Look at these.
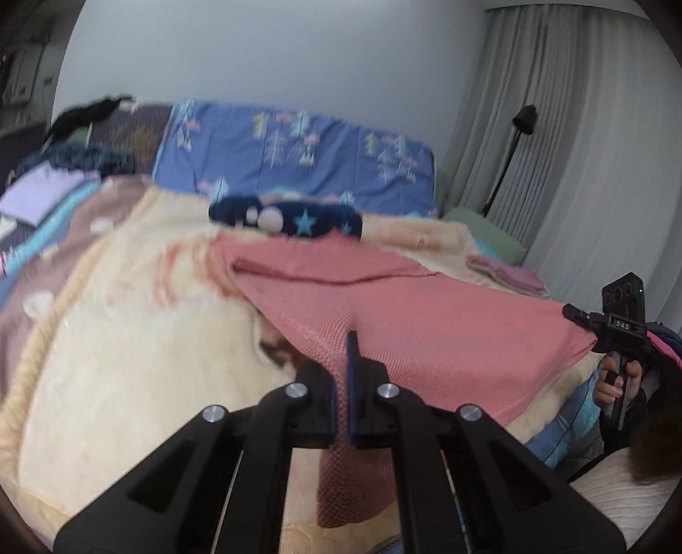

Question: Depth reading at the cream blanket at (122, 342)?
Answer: about 23.9 centimetres

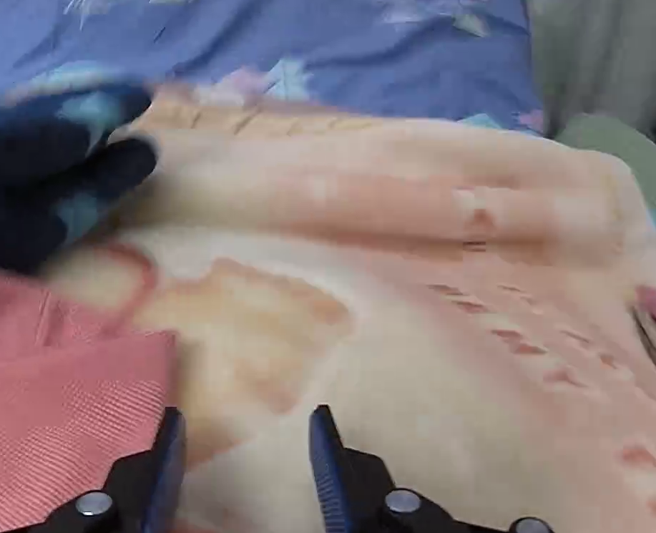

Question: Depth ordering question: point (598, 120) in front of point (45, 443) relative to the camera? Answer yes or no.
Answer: no

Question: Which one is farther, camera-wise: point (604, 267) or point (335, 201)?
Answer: point (604, 267)

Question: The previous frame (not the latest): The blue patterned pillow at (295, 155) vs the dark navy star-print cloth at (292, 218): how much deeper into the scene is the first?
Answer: about 57.6 centimetres

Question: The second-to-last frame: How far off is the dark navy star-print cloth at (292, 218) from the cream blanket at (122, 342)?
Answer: about 44.3 centimetres

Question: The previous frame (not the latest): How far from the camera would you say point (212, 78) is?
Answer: about 97.7 centimetres

